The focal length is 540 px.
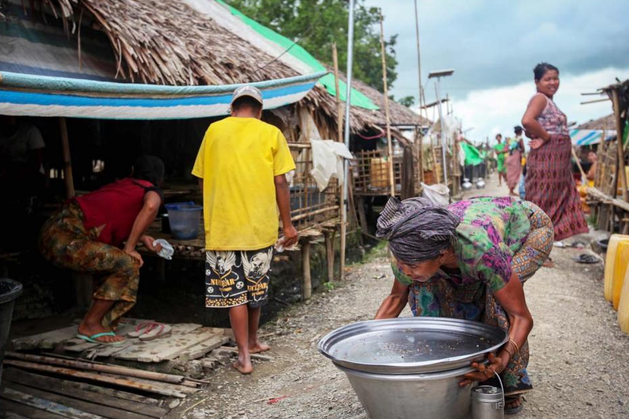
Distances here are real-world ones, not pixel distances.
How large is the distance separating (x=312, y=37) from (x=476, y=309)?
2059 centimetres

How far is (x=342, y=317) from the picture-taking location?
4.85m

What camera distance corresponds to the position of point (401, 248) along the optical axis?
2.08m

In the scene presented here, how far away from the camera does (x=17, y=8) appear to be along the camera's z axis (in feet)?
12.5

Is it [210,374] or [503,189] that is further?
[503,189]

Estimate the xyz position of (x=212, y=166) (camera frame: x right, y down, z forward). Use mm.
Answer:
(-660, -276, 3488)

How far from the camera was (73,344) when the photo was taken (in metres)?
3.82

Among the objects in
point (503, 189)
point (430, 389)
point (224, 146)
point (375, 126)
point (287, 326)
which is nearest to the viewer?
point (430, 389)

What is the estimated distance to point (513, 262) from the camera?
8.49 ft

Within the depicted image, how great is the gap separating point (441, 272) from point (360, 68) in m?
23.4

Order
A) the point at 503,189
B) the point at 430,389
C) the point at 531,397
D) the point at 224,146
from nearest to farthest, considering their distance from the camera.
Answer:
1. the point at 430,389
2. the point at 531,397
3. the point at 224,146
4. the point at 503,189

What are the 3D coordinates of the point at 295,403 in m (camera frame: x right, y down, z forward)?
(-0.11, 1.11, 3.07)

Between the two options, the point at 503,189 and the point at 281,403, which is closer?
the point at 281,403

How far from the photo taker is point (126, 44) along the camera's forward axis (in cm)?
406

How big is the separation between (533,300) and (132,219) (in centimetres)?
349

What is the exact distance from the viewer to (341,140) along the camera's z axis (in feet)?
20.2

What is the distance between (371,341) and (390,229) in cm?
63

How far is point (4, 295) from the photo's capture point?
8.29 feet

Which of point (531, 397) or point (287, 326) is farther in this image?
point (287, 326)

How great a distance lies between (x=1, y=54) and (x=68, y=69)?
0.48 metres

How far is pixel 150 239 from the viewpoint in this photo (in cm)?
404

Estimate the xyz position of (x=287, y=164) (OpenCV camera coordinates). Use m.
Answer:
(-0.18, -0.30, 3.61)

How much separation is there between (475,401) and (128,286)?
8.67 feet
